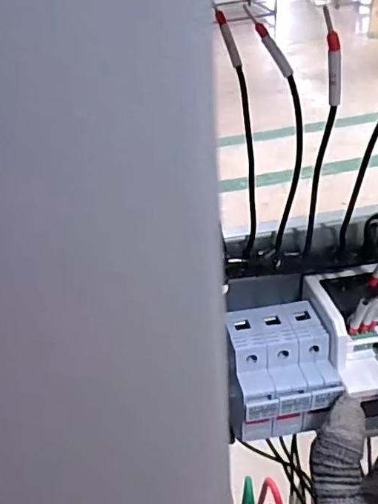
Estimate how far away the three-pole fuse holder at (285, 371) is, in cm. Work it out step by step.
Opposite edges: (285, 303), (285, 436)
Real span ≈ 7.6 cm
Span in pixels = 436 - 303 = 133 px
Focal length ≈ 520 px
Depth = focal length * real span / span in pixels = 520 * 7.6 / 133 = 29.7 cm
